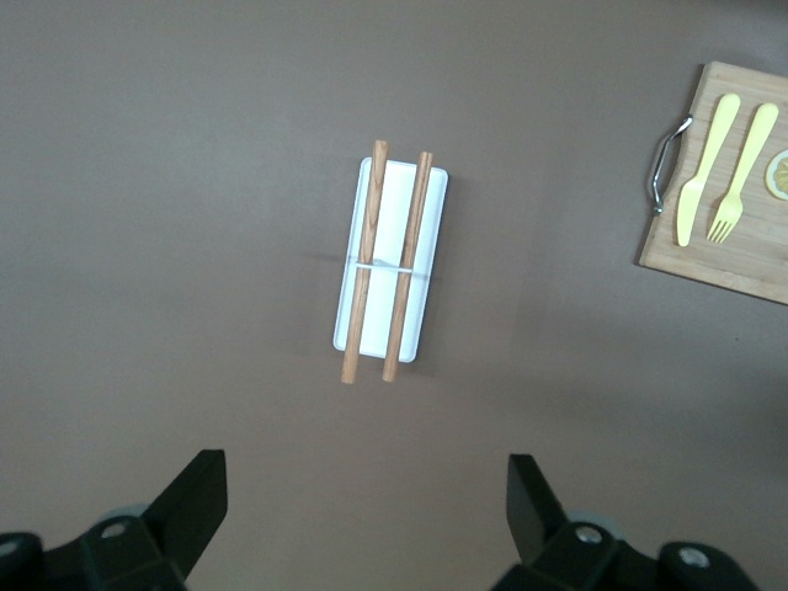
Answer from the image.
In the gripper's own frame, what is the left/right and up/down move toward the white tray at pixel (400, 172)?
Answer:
right by 0.5 inches; up by 6.9 inches
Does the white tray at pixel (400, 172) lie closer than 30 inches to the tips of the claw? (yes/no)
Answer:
yes
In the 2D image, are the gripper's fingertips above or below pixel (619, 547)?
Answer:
above
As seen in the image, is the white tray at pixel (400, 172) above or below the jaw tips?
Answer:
above
